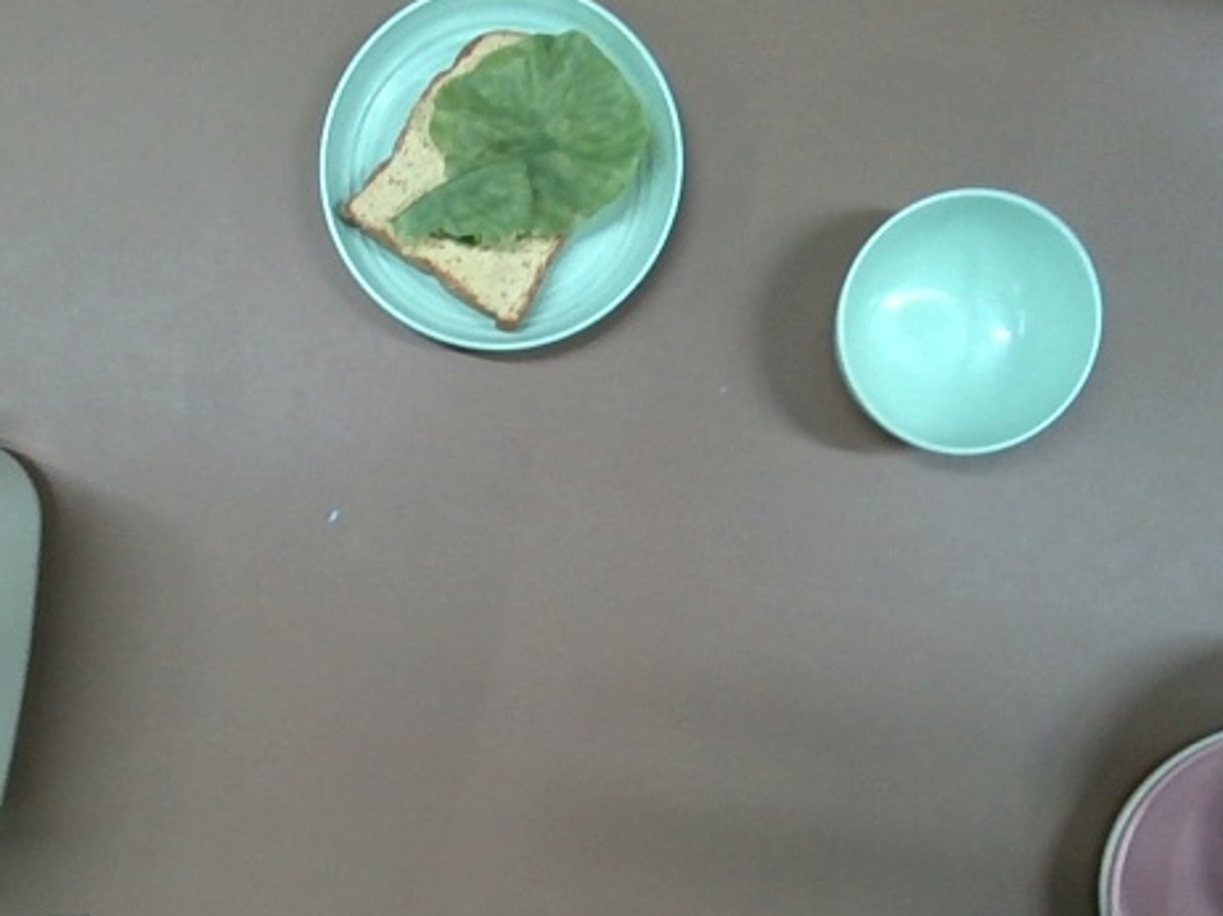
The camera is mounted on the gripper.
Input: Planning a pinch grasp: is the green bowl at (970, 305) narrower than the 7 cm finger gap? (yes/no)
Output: No.
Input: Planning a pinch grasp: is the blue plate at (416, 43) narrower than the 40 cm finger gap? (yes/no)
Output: Yes.
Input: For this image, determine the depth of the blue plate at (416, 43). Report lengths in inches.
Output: 22 in.
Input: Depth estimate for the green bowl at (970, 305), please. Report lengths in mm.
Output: 564 mm.
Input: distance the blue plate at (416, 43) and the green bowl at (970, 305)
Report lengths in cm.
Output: 34 cm.
